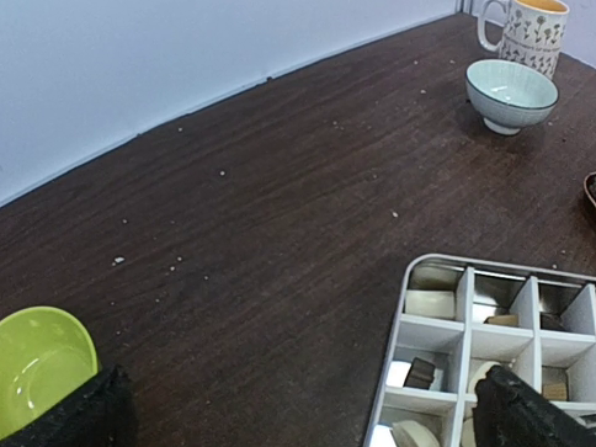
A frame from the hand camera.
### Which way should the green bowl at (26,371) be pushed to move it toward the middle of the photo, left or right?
Right.

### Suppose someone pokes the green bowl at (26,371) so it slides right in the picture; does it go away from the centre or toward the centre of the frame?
Toward the centre.

